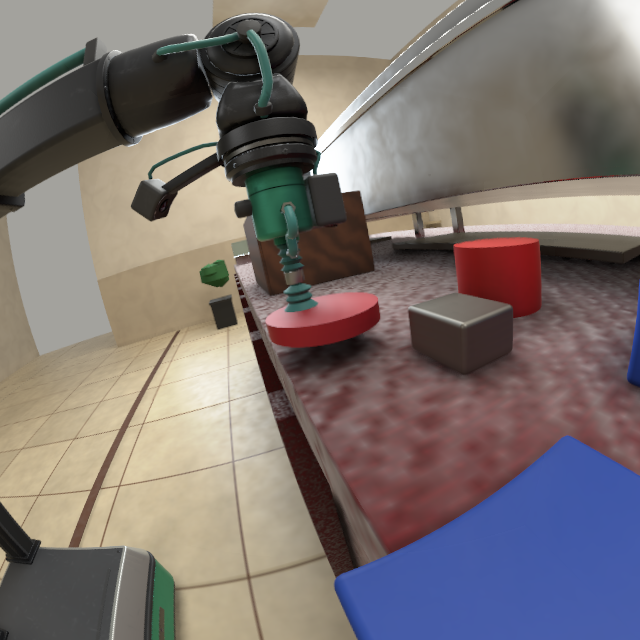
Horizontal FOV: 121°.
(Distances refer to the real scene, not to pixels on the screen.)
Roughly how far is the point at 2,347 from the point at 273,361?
7208mm

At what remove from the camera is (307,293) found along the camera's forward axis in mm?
209

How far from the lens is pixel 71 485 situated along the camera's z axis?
1.035 meters

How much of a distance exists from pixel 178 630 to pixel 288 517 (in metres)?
0.537

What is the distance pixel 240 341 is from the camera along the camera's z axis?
2.924 metres

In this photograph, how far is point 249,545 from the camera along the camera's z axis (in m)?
0.761

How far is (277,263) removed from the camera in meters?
0.457

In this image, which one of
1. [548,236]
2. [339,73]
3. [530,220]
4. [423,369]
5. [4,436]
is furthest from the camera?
[339,73]

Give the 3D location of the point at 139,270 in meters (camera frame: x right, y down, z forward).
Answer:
(-2.551, -0.700, 3.733)

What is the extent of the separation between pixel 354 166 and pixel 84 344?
6.487m

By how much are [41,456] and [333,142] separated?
2400 mm

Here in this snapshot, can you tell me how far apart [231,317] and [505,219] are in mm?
3756

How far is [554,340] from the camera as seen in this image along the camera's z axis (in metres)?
0.142

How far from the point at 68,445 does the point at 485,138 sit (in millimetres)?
2412

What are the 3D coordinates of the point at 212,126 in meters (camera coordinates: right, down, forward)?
(-1.556, -2.801, 3.587)

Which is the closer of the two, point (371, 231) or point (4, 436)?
point (4, 436)

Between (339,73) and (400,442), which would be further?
(339,73)

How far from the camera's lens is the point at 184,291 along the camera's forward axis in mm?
3996

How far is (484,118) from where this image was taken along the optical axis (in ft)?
0.796

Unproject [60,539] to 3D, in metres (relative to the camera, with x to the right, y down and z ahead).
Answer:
(-1.085, 0.917, 0.688)

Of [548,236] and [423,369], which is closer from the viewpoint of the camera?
[423,369]

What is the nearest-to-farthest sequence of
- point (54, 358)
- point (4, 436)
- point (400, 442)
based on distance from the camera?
point (400, 442), point (4, 436), point (54, 358)

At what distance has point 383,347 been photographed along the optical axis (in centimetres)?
19.3
